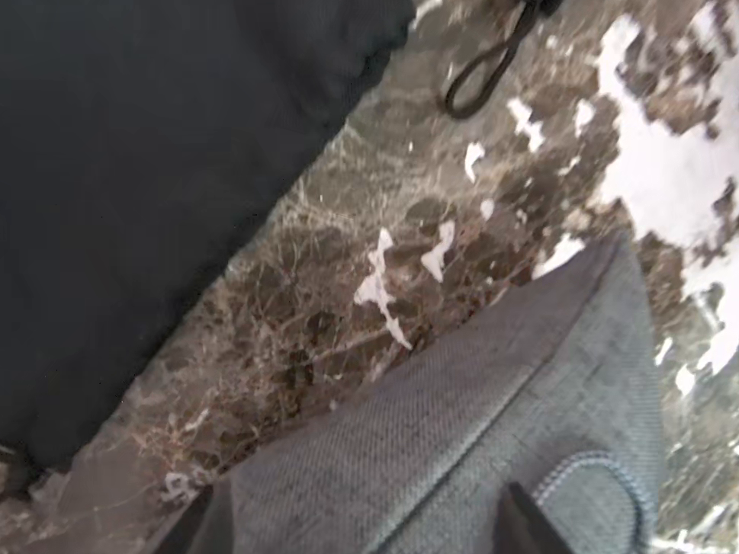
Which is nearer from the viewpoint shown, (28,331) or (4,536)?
(28,331)

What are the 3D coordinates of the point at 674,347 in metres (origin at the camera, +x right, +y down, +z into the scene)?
(0.126, 0.026, 0.219)

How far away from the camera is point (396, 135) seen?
0.185 meters

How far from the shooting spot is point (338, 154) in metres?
0.183

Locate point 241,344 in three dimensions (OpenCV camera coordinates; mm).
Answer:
(-47, 22, 189)

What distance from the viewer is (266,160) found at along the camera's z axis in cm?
16.5

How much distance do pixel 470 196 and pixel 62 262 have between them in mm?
141

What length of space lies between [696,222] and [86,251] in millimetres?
229

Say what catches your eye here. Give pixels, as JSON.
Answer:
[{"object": "grey pouch", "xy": [517, 356]}]

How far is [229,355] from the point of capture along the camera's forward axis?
189mm

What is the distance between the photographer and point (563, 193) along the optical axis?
0.199 metres

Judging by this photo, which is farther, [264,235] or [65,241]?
[264,235]

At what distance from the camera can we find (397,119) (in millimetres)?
184

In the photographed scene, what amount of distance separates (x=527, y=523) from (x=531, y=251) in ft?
0.432

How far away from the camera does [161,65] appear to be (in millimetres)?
154

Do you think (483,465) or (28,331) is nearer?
(483,465)

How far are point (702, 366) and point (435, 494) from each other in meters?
0.163

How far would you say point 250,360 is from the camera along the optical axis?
0.191 metres
